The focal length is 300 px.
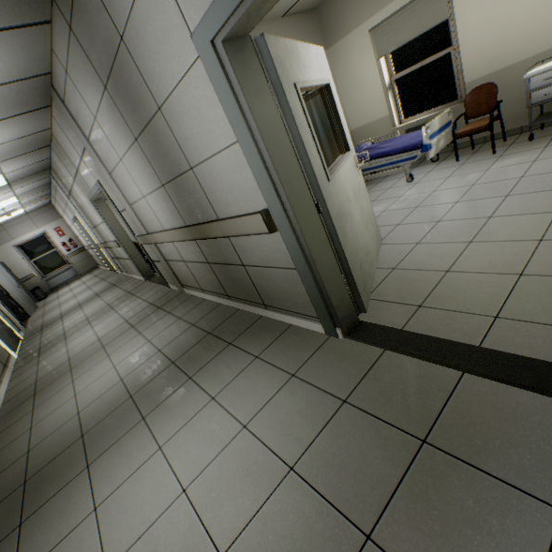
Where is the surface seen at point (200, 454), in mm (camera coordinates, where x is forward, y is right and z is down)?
(1977, -509, 1199)

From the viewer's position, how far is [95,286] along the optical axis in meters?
9.97

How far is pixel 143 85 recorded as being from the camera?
2.39 meters

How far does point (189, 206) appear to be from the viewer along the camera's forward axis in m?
3.07

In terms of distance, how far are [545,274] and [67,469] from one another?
3.93m

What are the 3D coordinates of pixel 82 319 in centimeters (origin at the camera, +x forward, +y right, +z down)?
(675, -439, 99)

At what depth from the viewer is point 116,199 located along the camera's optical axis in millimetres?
4960

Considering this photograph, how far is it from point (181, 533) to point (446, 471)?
1.39 m

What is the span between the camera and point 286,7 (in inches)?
204

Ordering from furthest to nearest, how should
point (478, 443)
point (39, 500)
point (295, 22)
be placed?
point (295, 22) → point (39, 500) → point (478, 443)

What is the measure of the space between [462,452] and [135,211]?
4.73 metres

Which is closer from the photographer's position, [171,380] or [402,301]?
[402,301]

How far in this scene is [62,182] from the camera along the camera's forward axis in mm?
7868

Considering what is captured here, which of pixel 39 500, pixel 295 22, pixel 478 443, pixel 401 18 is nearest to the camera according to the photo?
pixel 478 443

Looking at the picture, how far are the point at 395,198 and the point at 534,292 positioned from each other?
10.2ft

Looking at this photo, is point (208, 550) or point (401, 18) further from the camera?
point (401, 18)

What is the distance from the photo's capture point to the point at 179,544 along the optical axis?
1.52 meters

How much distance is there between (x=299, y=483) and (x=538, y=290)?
1.94m

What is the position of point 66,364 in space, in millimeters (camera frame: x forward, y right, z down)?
(4624, -3274, 1381)

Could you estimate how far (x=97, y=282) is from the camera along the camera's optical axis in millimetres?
10408

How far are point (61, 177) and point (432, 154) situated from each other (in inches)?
327

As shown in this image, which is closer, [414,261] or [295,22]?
[414,261]

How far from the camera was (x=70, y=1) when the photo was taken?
245 centimetres
